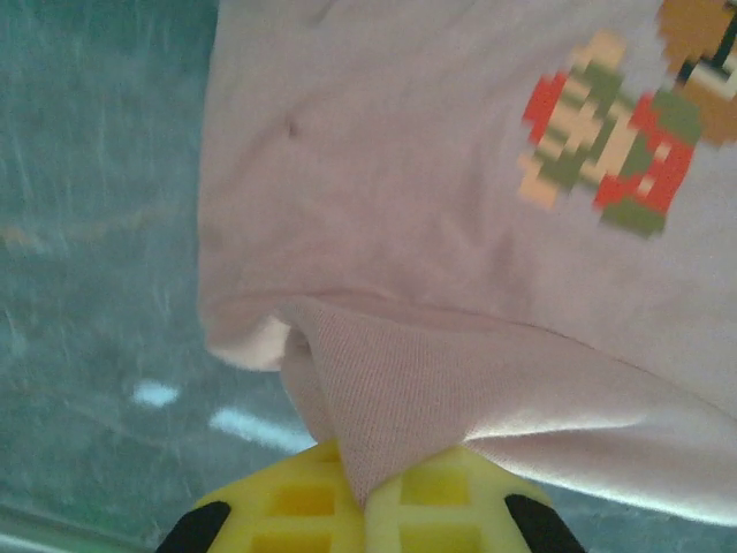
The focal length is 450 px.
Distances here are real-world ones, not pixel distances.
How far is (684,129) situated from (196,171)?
262mm

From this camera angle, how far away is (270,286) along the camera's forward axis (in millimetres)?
206

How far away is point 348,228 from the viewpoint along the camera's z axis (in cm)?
22.0

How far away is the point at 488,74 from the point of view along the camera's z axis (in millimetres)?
231

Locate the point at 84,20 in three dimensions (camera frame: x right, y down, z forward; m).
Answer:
(-0.130, -0.120, 0.209)

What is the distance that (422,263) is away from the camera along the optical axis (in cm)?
22.6

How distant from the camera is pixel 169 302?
22.3 centimetres

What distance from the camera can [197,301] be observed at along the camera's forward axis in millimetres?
223

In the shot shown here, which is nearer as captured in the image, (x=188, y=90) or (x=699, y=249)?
(x=188, y=90)

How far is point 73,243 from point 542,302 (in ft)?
0.77

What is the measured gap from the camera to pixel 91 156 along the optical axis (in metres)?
0.21

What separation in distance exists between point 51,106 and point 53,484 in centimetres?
18.2

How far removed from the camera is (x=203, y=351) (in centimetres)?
22.6

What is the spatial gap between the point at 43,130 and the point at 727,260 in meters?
0.36

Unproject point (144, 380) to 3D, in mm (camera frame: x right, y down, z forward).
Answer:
(-108, 51, 223)

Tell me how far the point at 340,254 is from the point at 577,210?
0.421 ft

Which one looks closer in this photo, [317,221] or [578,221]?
[317,221]

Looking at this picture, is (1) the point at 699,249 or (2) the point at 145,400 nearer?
(2) the point at 145,400

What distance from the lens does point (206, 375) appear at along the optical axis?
8.93 inches

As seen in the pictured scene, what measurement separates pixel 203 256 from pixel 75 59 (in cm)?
10.9

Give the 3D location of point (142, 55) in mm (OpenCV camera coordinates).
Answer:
(-105, -105, 213)
